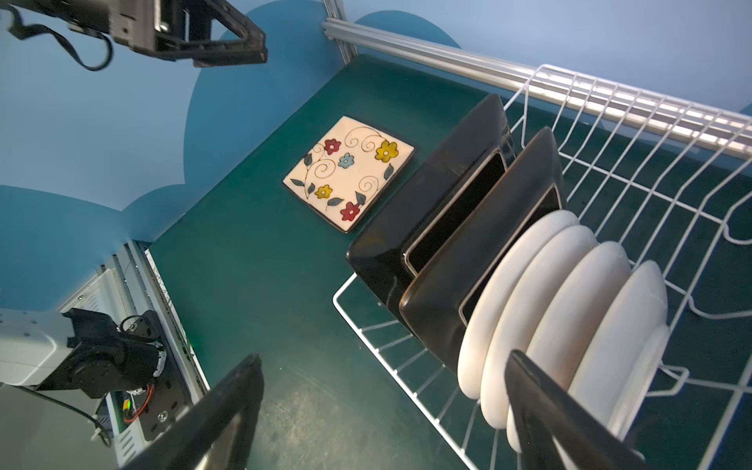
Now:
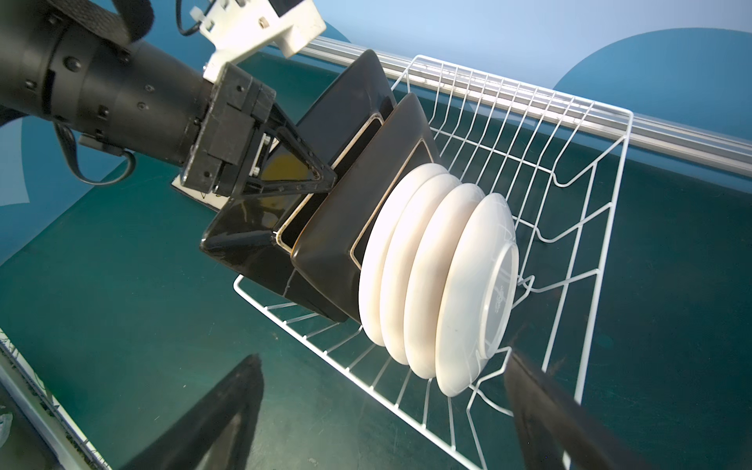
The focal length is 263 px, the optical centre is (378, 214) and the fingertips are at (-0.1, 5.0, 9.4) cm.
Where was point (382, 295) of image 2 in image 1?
[488, 362]
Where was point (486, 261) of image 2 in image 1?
[632, 342]
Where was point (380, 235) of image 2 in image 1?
[492, 298]
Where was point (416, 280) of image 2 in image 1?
[535, 358]
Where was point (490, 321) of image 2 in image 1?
[621, 411]
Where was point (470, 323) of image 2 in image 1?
[601, 413]
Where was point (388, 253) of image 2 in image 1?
[501, 319]
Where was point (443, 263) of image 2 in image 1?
[573, 344]
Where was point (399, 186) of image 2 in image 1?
[522, 239]
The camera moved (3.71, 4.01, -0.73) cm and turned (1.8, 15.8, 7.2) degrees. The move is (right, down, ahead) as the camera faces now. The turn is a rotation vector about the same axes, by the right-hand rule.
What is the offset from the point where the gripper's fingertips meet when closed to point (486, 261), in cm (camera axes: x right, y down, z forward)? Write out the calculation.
Same point in image 1: (632, 342)
Lens distortion: small, but non-square pixels can throw off triangulation
Depth by eye ≈ 22.7 cm
Right of the camera ≈ 9.4 cm
Down from the camera ≈ 3.9 cm
Offset = (right, down, depth) - fingertips = (9.4, 3.9, 22.7) - (-0.1, 5.0, 9.4) = (9.5, -1.1, 13.3) cm
Between the fingers? no
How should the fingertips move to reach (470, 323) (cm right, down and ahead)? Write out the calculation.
Same point in image 1: (601, 413)
Lens distortion: small
Without the rotation = (601, 413) rotated by (-1.8, -15.8, -7.2) degrees = (519, 369)
Shift in x = 519 - 470 = 49 px
Pixels from centre = 519 - 378 = 141 px
Depth = (focal length * move right - pixels from centre * move ahead) / shift = (263 * 3.71 - 141 * (-0.73)) / 49 = (975.73 - (-102.93)) / 49 = 1078.66 / 49 = 22.0 cm
Right of the camera ≈ 7.7 cm
Down from the camera ≈ 8.6 cm
Offset = (right, down, depth) - fingertips = (7.7, 8.6, 22.0) - (-0.1, 5.0, 9.4) = (7.8, 3.6, 12.6) cm
Between the fingers? no
